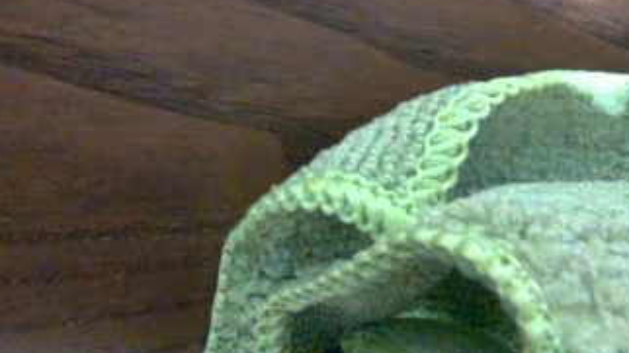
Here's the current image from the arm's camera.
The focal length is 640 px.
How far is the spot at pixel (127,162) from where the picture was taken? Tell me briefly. Approximately 0.073 m.
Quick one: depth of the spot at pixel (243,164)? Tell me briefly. The depth is 0.080 m.
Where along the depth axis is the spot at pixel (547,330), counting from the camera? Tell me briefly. Maybe 0.065 m.
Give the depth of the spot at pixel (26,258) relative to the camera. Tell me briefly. Approximately 0.070 m.
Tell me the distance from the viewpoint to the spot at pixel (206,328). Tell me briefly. Approximately 0.084 m.
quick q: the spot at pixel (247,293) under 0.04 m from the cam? no
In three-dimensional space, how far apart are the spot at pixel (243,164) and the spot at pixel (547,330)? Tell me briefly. It comes to 0.040 m.
